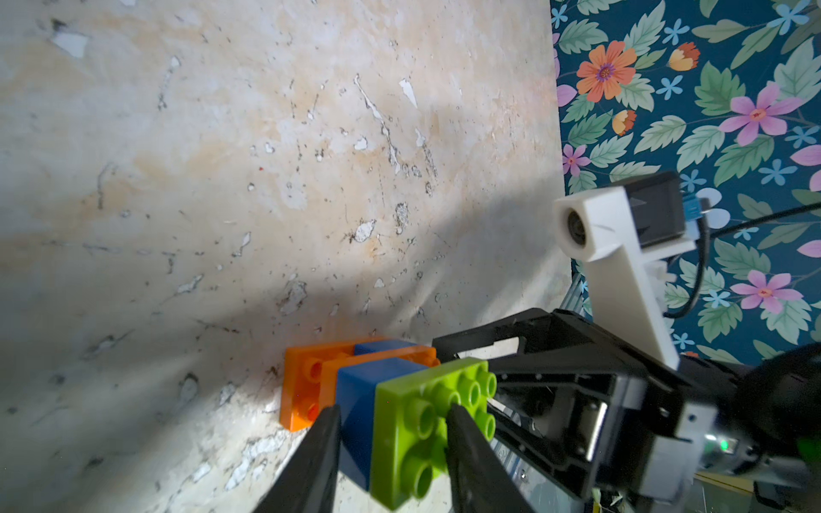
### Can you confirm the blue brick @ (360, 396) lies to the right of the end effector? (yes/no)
No.

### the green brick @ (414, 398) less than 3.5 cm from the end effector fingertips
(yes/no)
Yes.

